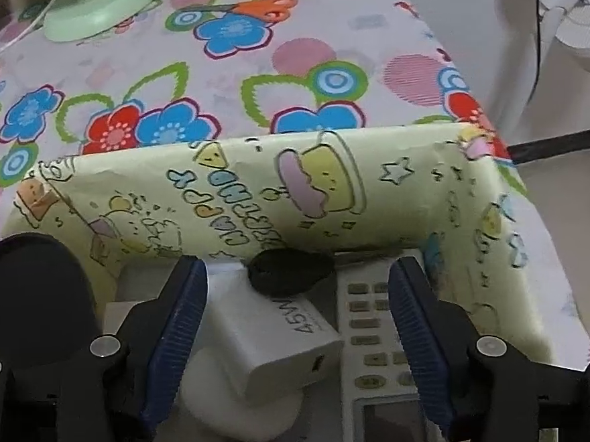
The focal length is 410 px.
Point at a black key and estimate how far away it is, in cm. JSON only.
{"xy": [293, 269], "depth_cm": 18.3}
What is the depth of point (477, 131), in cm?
14.8
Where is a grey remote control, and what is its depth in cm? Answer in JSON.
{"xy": [383, 367], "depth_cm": 15.9}
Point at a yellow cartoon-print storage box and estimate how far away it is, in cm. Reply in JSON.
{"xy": [273, 199], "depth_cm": 17.0}
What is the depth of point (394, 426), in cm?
14.2
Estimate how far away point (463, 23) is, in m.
0.687
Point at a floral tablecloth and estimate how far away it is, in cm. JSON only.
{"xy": [99, 119], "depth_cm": 32.2}
